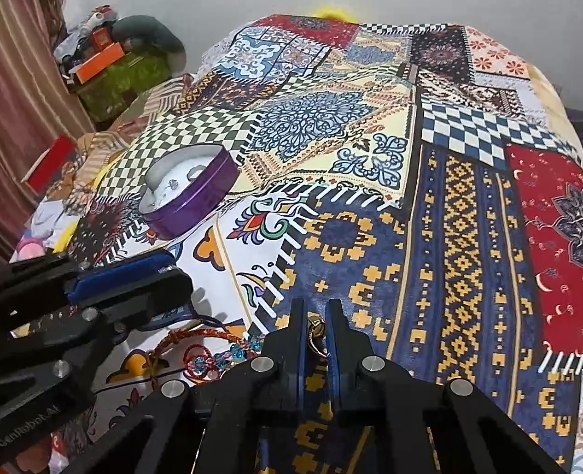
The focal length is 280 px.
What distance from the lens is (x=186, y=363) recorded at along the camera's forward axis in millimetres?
129

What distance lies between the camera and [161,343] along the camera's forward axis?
0.136 meters

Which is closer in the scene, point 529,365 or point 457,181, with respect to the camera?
point 529,365

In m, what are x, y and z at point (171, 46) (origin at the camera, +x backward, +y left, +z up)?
(-1.291, 0.731, 1.115)

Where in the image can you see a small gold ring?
[316,330]

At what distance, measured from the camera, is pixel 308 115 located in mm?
277

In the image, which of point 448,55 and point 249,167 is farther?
point 448,55

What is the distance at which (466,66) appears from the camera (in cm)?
42.1

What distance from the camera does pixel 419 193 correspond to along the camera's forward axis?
18.1 cm

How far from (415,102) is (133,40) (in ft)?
5.289

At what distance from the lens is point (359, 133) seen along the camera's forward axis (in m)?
0.216

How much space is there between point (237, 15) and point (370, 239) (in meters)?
1.549

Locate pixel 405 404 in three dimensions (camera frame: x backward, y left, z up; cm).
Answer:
(-5.8, -2.8, -4.2)

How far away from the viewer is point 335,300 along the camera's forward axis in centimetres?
11.4

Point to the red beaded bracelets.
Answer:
[209, 356]

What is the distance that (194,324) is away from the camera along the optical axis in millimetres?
146

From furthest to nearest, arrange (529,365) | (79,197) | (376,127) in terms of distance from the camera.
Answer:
(79,197) → (376,127) → (529,365)

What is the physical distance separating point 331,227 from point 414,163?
87mm

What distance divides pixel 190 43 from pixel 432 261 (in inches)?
70.00
